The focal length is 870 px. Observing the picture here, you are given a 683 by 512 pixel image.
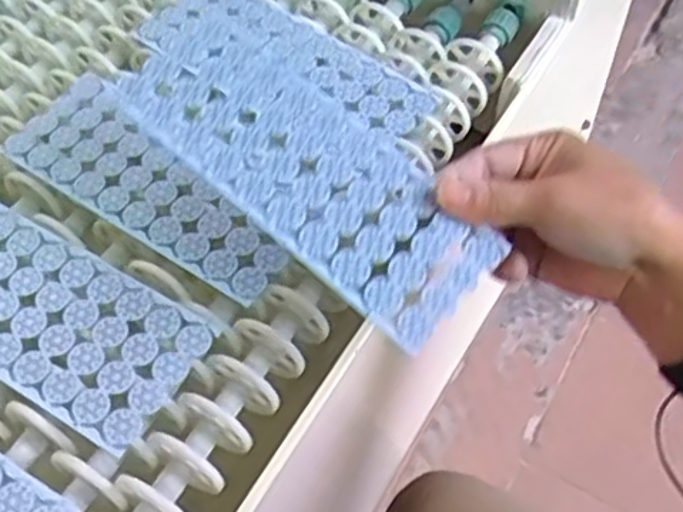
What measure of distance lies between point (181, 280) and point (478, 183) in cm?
15.7

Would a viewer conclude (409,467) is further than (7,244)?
Yes

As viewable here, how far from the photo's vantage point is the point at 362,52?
54.7cm

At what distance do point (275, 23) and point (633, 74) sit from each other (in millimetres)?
1482

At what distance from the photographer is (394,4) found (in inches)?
23.33

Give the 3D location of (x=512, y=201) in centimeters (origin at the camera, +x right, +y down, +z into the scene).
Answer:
(7.9, -2.5, 40.4)

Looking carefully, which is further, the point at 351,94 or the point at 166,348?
the point at 351,94

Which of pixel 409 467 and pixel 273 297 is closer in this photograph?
pixel 273 297

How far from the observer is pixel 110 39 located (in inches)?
22.64

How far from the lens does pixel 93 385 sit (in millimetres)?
404

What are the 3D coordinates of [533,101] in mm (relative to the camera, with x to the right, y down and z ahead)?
(177, -142, 812)

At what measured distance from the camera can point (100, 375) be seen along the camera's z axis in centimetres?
40.6

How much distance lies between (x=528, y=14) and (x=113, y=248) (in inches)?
12.25

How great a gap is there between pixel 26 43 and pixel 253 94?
9.61 inches

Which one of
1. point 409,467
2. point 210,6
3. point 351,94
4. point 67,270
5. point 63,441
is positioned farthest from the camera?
point 409,467

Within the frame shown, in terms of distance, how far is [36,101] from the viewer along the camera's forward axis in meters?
0.537

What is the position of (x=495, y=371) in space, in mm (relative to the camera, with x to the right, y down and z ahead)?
(247, 186, 1413)

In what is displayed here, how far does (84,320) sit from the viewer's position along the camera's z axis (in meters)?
0.425

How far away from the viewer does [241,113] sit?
0.411 meters

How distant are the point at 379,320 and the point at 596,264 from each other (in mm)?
109

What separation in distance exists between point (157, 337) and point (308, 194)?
103 millimetres

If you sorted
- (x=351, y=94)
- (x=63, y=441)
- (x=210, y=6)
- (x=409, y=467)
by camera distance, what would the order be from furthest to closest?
(x=409, y=467)
(x=210, y=6)
(x=351, y=94)
(x=63, y=441)

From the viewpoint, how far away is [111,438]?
0.388 meters
